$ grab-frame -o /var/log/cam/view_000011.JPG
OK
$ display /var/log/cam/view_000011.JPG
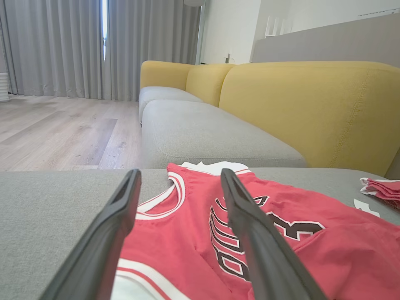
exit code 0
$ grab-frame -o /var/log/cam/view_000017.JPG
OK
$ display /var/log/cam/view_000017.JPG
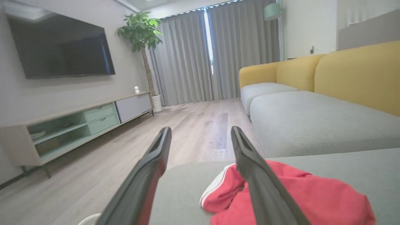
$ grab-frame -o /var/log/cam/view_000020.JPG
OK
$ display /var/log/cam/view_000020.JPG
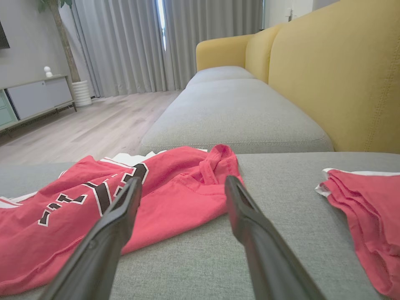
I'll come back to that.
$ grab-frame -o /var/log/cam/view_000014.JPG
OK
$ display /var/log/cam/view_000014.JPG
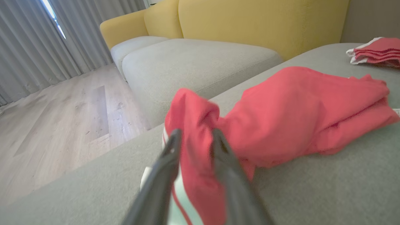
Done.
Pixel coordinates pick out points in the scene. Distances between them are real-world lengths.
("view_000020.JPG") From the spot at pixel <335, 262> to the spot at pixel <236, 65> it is 2635 millimeters.
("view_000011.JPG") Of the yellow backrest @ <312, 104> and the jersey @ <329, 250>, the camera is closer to the jersey.
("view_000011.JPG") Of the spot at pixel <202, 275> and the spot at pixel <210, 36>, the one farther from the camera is the spot at pixel <210, 36>.
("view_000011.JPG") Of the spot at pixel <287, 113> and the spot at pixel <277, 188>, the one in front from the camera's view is the spot at pixel <277, 188>.
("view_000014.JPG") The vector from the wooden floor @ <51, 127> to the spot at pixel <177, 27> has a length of 1397 millimeters.
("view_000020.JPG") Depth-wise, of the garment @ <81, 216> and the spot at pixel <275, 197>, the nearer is the garment @ <81, 216>.
